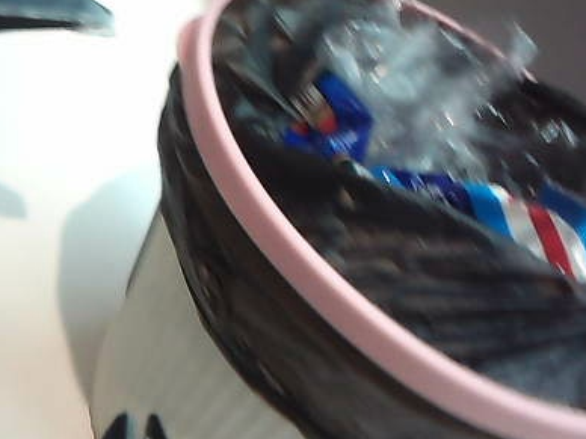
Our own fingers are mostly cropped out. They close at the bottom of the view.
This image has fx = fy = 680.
Question: Along the approach vector, what's the offset from the TCP to the black garbage bag at (555, 338) in mm? Tell me briefly.
Answer: That'd be 106 millimetres.

Question: Relative to the gripper, is the black garbage bag at (555, 338) on the left?
Answer: No.

